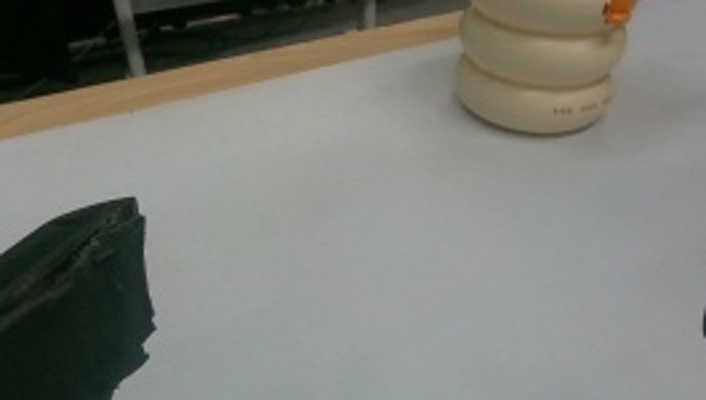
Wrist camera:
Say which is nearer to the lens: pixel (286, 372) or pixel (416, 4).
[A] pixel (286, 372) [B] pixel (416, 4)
A
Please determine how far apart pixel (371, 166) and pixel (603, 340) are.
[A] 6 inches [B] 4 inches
A
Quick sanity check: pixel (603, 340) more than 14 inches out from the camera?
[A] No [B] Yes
A
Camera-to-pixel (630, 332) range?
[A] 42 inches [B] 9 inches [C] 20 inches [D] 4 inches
B
